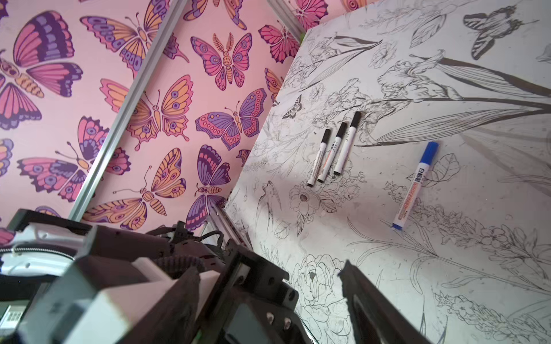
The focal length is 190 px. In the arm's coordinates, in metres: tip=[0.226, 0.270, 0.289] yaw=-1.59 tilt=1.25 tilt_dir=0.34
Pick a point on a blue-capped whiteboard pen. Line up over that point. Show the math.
Blue-capped whiteboard pen: pixel (399, 222)
Going straight down, the gripper lands at: (424, 300)
Error right in the picture: about 0.008 m, ignoring height (the point only appears left of the landing spot because of the viewpoint)
Error up in the picture: about 0.091 m
Picture right, in the arm's axes = (cos(yaw), sin(yaw)) = (cos(-1.59), sin(-1.59)) = (-0.019, -1.000)
Picture up, in the arm's axes = (-sin(yaw), cos(yaw)) = (1.000, -0.019)
Move = error right * picture right + error up * picture up = 0.008 * (-0.019, -1.000) + 0.091 * (1.000, -0.019) = (0.091, -0.010) m
New position = tip + move = (0.226, 0.270) + (0.091, -0.010) = (0.317, 0.260) m
Distance to move = sqrt(0.091^2 + (-0.010)^2) = 0.092 m
Lined up to begin with (within 0.02 m)? 0.092 >= 0.02, so no
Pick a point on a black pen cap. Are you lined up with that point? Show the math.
Black pen cap: pixel (328, 132)
Going straight down, the gripper lands at: (424, 300)
Error right in the picture: about -0.063 m
Error up in the picture: about 0.319 m
Picture right, in the arm's axes = (cos(yaw), sin(yaw)) = (cos(-1.59), sin(-1.59)) = (-0.019, -1.000)
Picture up, in the arm's axes = (-sin(yaw), cos(yaw)) = (1.000, -0.019)
Move = error right * picture right + error up * picture up = -0.063 * (-0.019, -1.000) + 0.319 * (1.000, -0.019) = (0.320, 0.057) m
New position = tip + move = (0.226, 0.270) + (0.320, 0.057) = (0.546, 0.327) m
Distance to move = sqrt(0.320^2 + 0.057^2) = 0.325 m
Lined up (within 0.02 m)? 0.325 >= 0.02, so no
